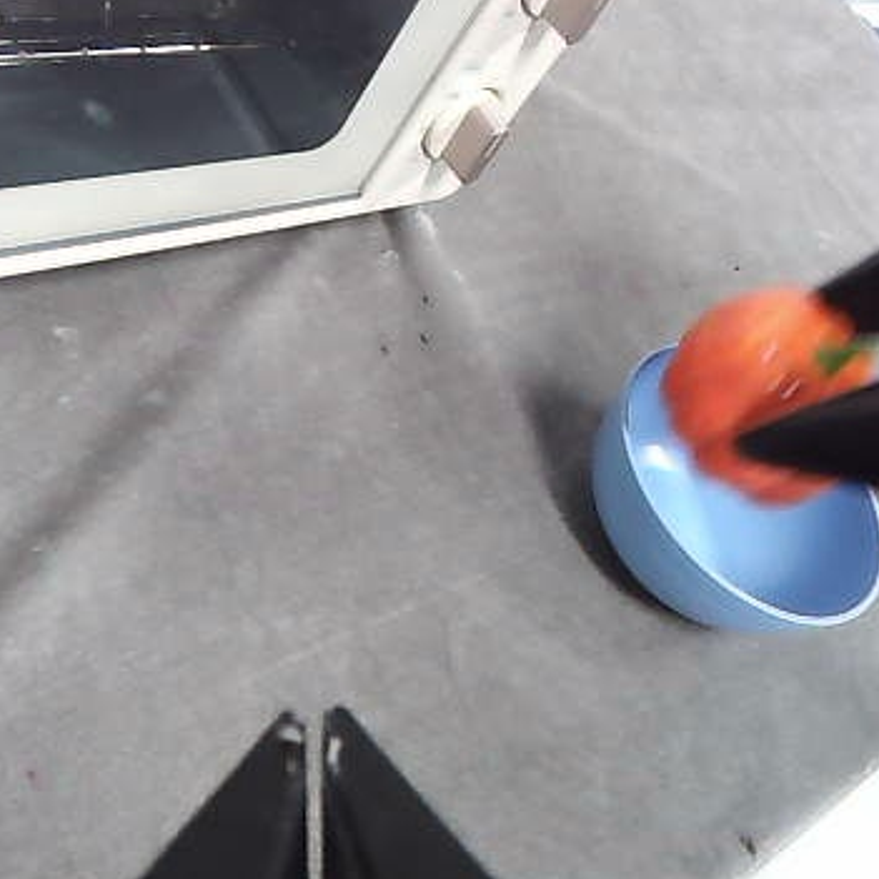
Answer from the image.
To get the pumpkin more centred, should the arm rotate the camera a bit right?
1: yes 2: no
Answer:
1
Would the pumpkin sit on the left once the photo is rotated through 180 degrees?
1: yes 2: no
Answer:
1
